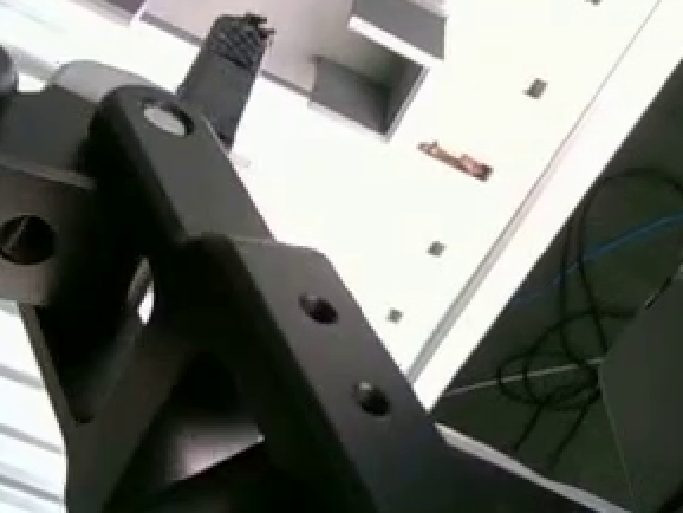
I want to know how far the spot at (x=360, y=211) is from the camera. I'd say 0.391m.
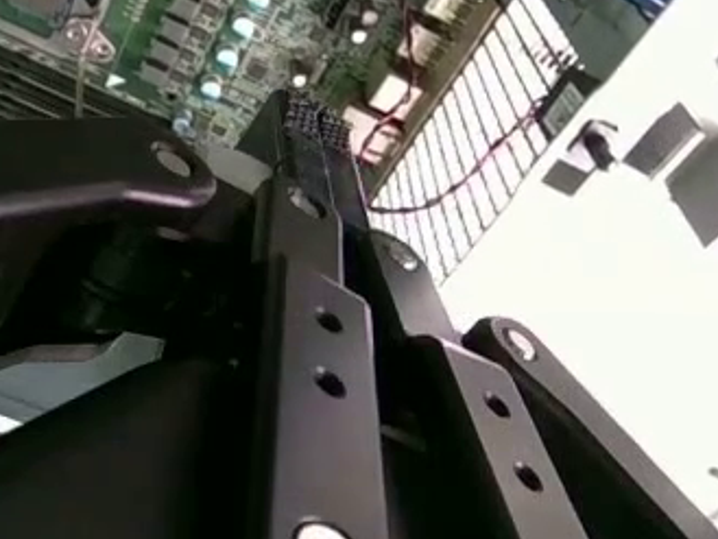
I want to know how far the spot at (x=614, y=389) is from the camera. I'd say 0.493m.
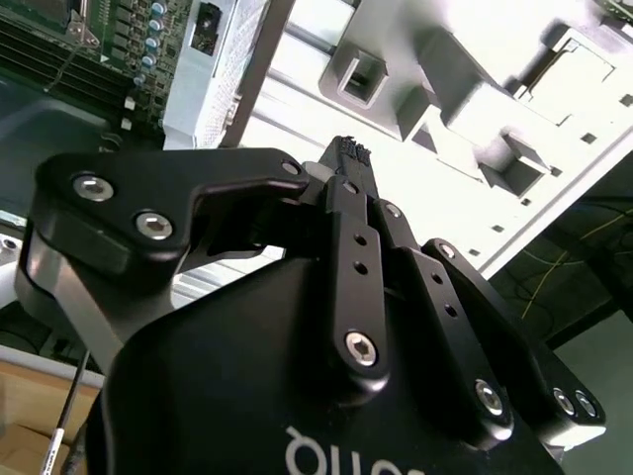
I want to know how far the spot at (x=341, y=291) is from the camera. I'd say 0.080m.
